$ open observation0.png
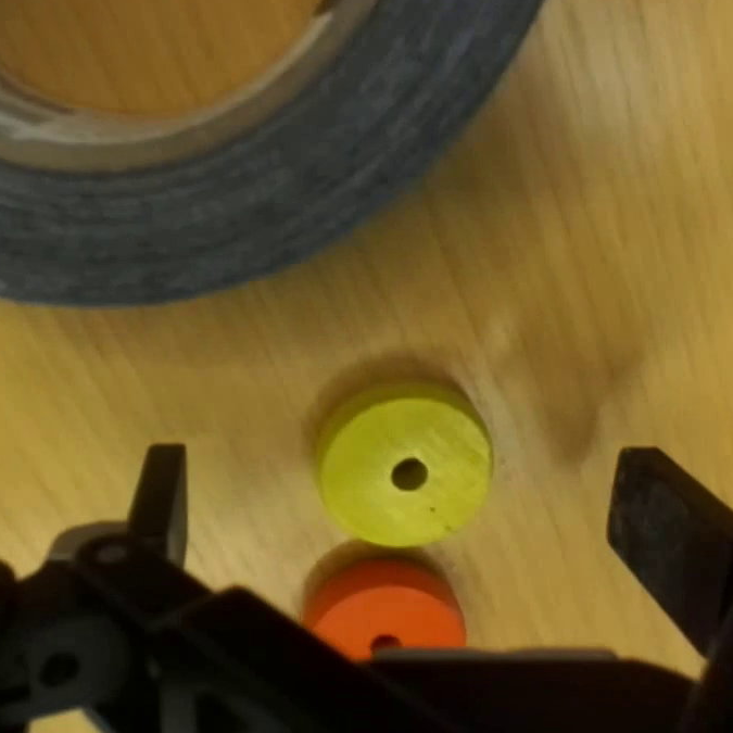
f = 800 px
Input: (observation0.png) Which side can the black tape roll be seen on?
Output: Left
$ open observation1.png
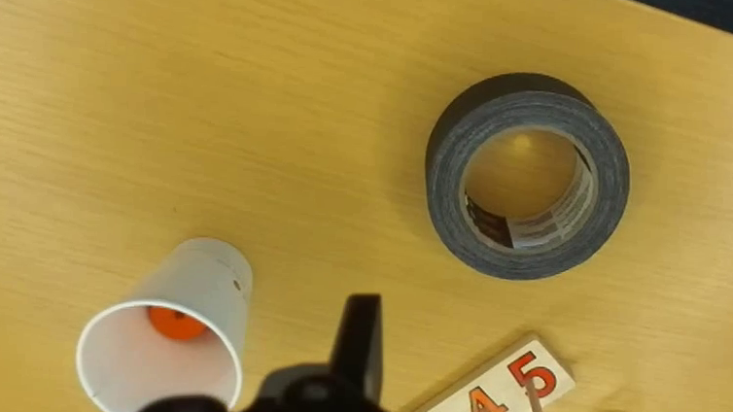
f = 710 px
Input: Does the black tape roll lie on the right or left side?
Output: Right
